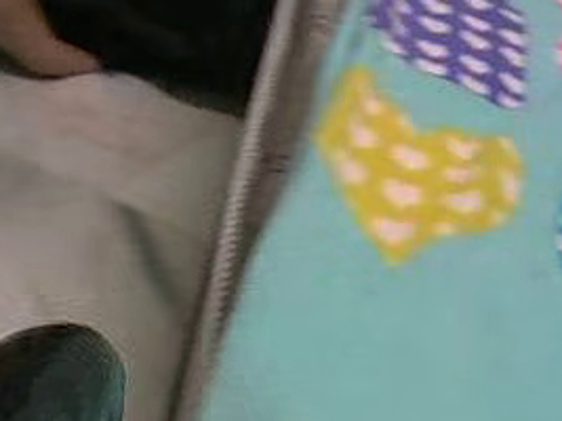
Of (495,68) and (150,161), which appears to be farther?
(150,161)

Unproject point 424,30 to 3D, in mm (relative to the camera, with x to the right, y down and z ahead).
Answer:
(89, -108, 538)

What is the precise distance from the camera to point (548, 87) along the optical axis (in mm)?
542

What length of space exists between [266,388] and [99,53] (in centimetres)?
85.2

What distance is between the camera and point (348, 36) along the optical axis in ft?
1.621

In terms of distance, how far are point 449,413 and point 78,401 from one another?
0.261 meters

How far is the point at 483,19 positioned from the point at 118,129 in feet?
1.810

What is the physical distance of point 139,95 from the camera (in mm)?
1085

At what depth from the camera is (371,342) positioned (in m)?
0.337

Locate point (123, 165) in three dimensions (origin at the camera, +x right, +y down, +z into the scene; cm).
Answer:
(-17.3, -4.7, 98.8)

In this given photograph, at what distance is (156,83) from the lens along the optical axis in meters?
1.114

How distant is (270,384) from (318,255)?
0.074 m

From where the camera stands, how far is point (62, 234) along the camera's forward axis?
89.4cm

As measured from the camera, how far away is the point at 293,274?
0.349m

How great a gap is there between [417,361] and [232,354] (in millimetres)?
77

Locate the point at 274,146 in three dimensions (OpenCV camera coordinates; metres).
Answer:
(-0.002, -0.033, 0.469)

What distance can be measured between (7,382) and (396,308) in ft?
0.935

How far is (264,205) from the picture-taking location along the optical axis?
409 mm

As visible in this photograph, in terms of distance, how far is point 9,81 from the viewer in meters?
1.030
